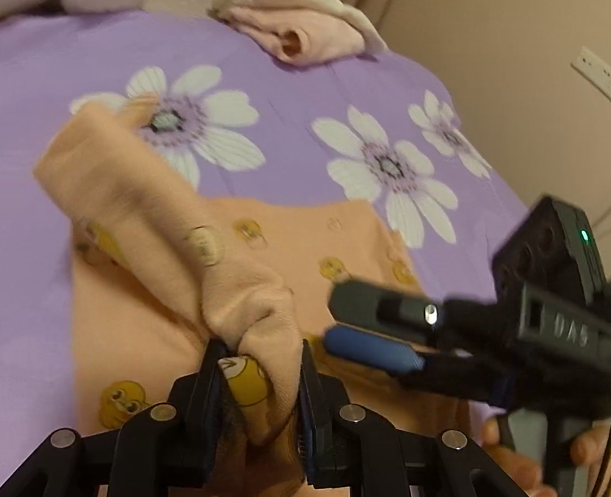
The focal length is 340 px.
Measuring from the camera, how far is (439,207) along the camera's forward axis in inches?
16.68

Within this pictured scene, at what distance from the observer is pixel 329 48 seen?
0.482 metres

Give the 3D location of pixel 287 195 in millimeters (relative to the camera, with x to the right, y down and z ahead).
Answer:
(-17, -51, 318)

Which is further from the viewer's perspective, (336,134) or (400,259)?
(336,134)

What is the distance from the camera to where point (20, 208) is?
0.630ft

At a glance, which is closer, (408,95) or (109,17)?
(109,17)

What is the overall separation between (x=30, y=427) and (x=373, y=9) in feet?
5.569

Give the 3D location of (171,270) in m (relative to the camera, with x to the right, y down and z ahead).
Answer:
(-0.043, 0.007, 0.103)

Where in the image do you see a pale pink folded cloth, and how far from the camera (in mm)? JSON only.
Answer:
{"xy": [297, 18], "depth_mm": 445}

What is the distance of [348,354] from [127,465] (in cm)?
14.3

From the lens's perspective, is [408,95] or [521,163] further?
[521,163]

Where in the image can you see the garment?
[132, 193]

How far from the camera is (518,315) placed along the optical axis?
0.091 meters

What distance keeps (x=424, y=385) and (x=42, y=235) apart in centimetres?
27.5

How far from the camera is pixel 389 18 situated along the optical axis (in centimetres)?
125.6

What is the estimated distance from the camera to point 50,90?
0.288m

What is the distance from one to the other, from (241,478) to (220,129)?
1.124ft

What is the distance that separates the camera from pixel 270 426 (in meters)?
0.088

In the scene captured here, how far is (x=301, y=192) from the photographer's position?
0.327 metres
